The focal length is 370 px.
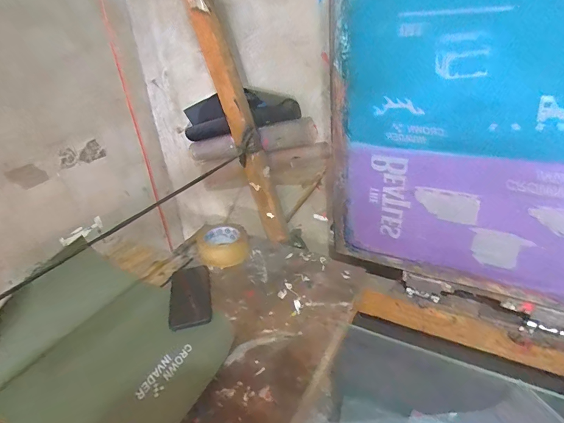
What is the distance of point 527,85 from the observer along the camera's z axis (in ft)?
1.444

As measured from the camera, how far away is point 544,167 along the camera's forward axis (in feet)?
1.572

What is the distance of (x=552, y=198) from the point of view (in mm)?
496

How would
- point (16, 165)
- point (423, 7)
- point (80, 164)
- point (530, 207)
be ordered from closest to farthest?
point (423, 7) → point (530, 207) → point (16, 165) → point (80, 164)

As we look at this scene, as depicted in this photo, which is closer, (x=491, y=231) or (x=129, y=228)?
(x=491, y=231)

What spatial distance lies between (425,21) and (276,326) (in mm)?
523

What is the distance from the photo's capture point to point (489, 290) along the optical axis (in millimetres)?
615

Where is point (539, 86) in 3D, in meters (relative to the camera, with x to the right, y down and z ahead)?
(0.306, -0.148, 0.435)

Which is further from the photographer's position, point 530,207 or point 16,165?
point 16,165

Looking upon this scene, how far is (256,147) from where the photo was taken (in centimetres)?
77.4

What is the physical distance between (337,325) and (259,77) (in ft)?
1.629

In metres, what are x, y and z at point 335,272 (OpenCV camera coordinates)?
(0.113, 0.129, 0.769)

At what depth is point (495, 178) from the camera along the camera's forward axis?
1.690 ft

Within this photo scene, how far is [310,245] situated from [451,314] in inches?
13.20

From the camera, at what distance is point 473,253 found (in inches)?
23.48

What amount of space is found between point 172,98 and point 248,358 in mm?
661

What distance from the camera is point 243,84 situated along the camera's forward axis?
73.7 cm

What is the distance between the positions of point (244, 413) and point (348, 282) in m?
0.320

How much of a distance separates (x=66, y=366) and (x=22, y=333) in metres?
0.112

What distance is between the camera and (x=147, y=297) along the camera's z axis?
706 mm

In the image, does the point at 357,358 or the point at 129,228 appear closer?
the point at 357,358

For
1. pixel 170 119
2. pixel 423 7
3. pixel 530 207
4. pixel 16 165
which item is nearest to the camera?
pixel 423 7

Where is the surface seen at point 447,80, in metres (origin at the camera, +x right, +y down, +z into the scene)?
(0.217, -0.172, 0.478)
